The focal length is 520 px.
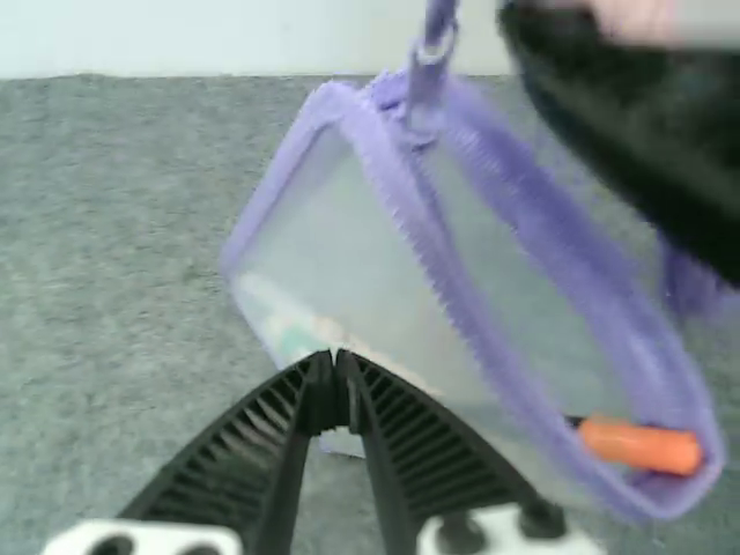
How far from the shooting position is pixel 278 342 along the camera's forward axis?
0.924 ft

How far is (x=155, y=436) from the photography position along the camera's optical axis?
259 mm

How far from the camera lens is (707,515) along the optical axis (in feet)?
1.001

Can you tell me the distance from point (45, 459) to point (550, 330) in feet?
0.909

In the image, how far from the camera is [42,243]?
0.275m

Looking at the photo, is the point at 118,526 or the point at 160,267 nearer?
the point at 118,526

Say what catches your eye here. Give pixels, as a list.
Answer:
- grey mat (105, 231)
- pouch (348, 266)

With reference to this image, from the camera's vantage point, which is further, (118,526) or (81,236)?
(81,236)

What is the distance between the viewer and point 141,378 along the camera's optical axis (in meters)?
0.265

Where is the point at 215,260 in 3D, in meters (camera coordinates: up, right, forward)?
(0.007, -0.080, 0.291)

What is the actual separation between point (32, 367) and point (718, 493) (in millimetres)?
385

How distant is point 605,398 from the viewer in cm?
31.0

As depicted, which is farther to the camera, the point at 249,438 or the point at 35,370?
the point at 35,370

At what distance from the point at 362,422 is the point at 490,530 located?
41 millimetres

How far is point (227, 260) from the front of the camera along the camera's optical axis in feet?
0.961

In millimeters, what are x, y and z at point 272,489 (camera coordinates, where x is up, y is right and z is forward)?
(-35, -14, 85)

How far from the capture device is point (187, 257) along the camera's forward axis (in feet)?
0.943

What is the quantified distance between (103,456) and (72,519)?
2.9 centimetres
